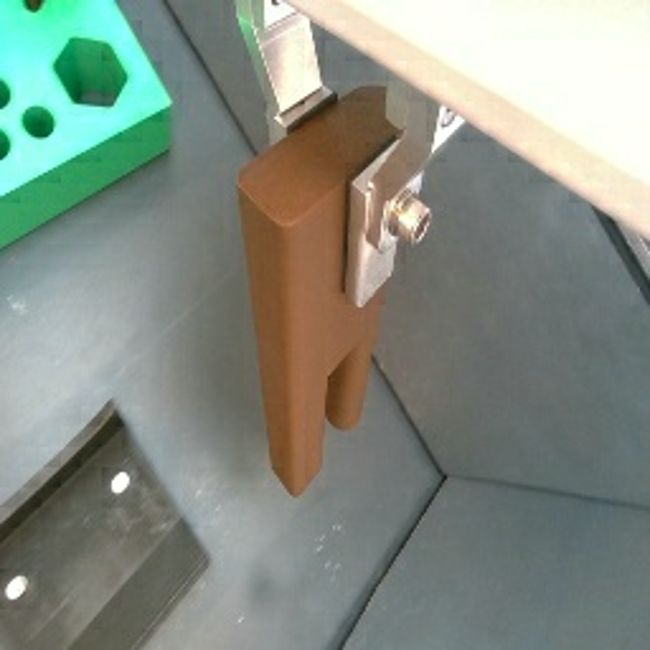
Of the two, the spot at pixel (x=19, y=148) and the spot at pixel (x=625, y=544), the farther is the spot at pixel (x=625, y=544).
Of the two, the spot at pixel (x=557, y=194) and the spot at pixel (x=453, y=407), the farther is the spot at pixel (x=453, y=407).
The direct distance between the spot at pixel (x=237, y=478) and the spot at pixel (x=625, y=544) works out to 32.9 cm.
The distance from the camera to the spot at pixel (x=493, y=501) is 37.3 cm.
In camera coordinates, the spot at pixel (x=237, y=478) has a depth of 33.4 cm.
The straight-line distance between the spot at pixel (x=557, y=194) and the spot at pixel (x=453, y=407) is 16.6 cm.
